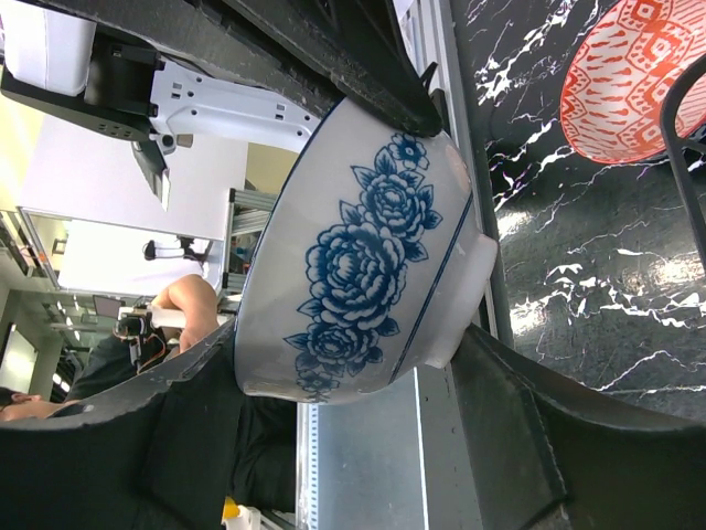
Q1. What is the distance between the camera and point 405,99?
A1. About 11.2 centimeters.

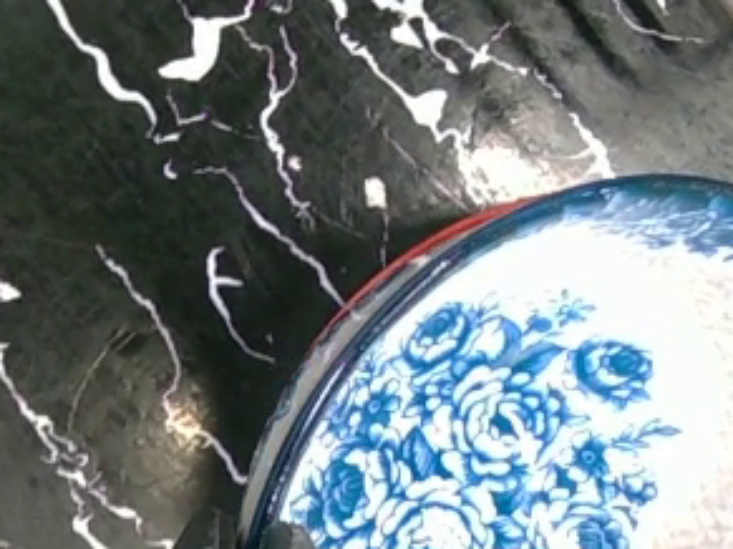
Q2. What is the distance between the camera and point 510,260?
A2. About 15.7 centimeters.

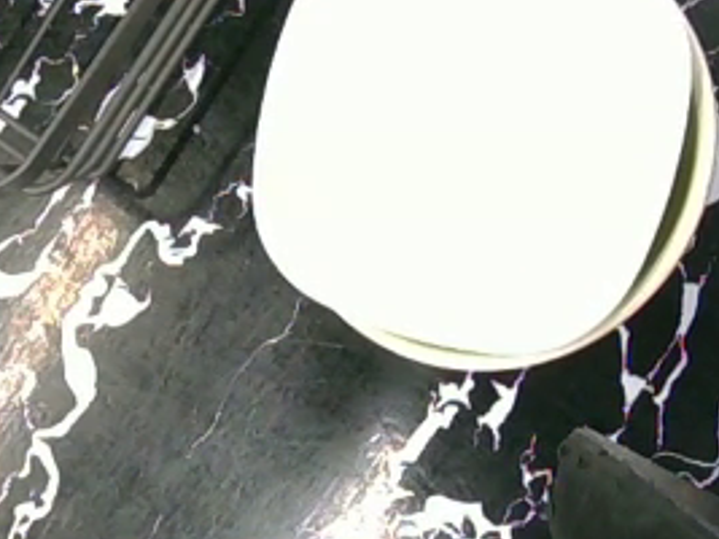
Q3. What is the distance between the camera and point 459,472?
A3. About 35.2 centimeters.

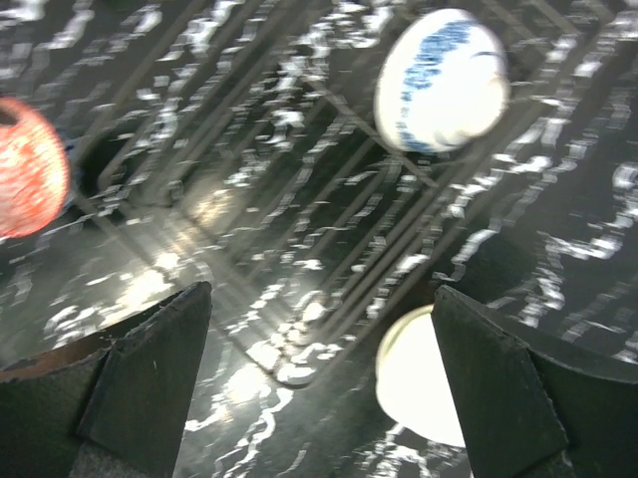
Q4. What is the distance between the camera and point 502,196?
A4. About 39.3 centimeters.

